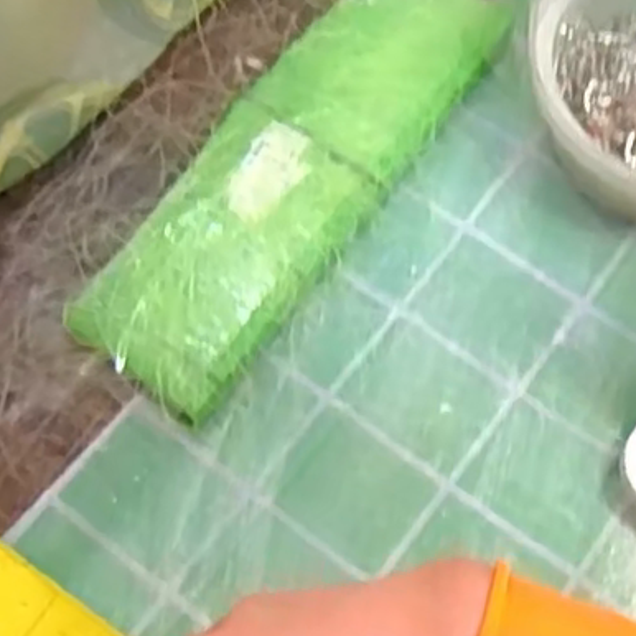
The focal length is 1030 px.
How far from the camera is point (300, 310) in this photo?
13.34 inches

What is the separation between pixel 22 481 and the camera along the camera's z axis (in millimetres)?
327

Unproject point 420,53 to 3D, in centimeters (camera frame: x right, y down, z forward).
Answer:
(3.6, -9.3, 36.3)

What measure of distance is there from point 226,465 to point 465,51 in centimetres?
16.7

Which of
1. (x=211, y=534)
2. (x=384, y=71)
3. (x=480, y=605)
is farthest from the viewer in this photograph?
(x=384, y=71)

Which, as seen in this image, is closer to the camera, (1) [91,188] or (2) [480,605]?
(2) [480,605]

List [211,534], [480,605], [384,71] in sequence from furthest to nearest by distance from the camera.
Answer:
[384,71] → [211,534] → [480,605]

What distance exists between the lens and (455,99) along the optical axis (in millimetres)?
359

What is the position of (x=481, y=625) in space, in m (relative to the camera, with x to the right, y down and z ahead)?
(0.031, 0.058, 0.190)

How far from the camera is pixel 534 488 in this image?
0.314 m

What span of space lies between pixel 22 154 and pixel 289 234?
90mm

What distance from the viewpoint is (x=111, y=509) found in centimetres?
31.9

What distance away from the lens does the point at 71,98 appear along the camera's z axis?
0.348 meters

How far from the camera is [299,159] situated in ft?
1.138

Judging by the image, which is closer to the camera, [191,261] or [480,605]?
[480,605]

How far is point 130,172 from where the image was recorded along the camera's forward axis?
0.364 m

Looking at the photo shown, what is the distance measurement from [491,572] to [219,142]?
0.203 meters

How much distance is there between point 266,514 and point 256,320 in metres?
0.061

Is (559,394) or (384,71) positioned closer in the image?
(559,394)

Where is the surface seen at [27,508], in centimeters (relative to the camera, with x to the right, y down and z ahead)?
(-9.0, 5.9, 32.3)

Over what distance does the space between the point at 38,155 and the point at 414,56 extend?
13.2cm

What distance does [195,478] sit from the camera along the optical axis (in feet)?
1.050

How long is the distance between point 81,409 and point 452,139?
0.154m
